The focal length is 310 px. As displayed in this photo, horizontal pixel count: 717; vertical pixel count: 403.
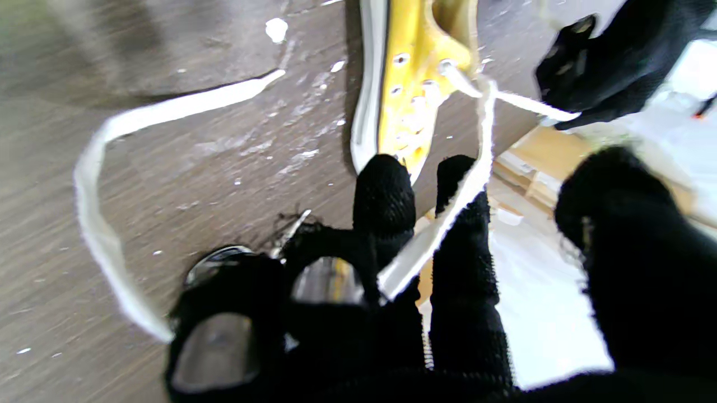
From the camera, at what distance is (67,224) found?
158 mm

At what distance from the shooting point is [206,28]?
0.479ft

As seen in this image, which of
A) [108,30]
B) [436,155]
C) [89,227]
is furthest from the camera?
[436,155]

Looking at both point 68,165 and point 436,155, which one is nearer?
point 68,165

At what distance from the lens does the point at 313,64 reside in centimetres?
20.6

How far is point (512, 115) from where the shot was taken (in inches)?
23.73

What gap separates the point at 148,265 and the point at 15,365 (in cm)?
9.4

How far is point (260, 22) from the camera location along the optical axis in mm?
162

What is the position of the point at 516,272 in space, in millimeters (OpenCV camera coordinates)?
(300, 124, 570)

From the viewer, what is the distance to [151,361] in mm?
299

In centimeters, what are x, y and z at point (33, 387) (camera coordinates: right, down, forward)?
(-22.8, 12.7, 21.0)

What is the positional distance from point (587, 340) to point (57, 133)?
26.82 inches

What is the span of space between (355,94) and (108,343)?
0.28 meters

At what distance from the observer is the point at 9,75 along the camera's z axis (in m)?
0.11

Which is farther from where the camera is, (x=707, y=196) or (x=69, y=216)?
(x=707, y=196)

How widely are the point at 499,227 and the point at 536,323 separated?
19.7 cm

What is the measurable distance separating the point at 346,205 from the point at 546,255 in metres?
0.46

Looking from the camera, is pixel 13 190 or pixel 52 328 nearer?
pixel 13 190

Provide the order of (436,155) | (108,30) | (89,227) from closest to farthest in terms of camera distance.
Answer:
(108,30)
(89,227)
(436,155)

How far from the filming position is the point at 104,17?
118 millimetres

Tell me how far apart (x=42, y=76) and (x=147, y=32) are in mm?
43

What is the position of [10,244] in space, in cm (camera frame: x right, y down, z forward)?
(-16.6, 1.8, 14.4)

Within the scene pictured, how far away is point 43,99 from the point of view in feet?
0.39
